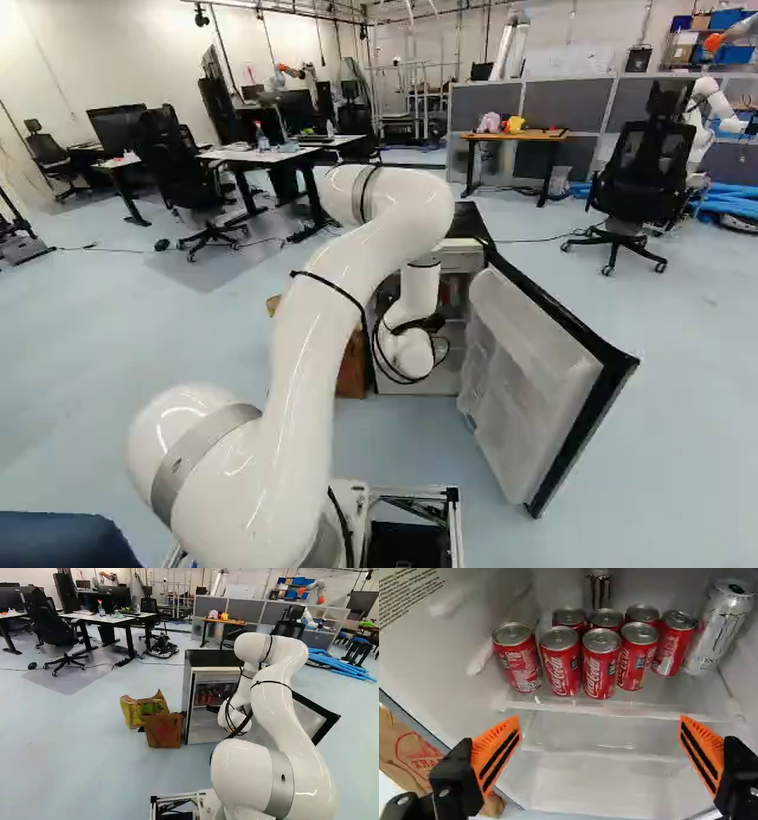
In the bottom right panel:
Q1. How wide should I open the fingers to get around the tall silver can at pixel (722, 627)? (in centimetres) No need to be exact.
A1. 6 cm

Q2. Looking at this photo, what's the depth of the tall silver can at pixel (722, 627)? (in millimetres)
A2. 293 mm

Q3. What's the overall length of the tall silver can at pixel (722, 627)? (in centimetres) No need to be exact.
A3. 15 cm

